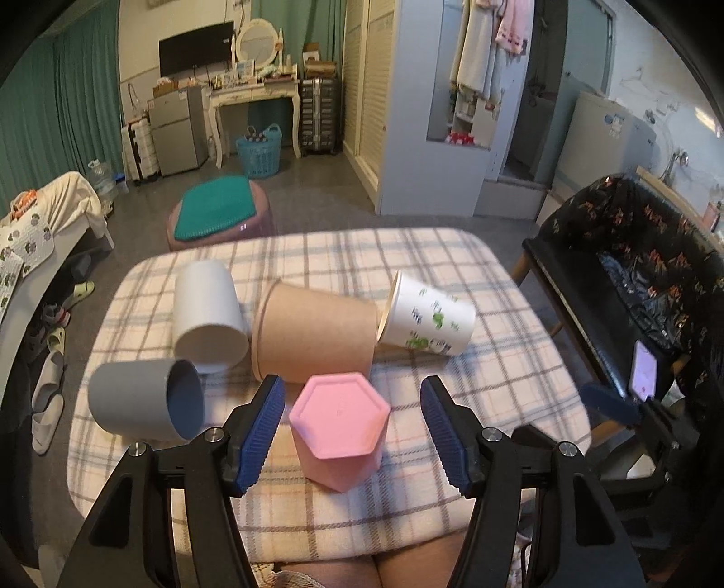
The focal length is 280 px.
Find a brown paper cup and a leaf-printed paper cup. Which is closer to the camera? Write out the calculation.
Brown paper cup: pixel (312, 334), depth ≈ 19.3 cm
Leaf-printed paper cup: pixel (430, 321), depth ≈ 23.4 cm
Compare the depths: 19.3 < 23.4
Closer to the camera: brown paper cup
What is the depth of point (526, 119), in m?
1.759
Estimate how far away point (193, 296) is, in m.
0.223
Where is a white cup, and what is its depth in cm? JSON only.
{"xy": [208, 316], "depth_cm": 20.8}
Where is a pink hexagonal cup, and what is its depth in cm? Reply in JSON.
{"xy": [340, 423], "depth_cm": 13.2}
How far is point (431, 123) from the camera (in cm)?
108.7
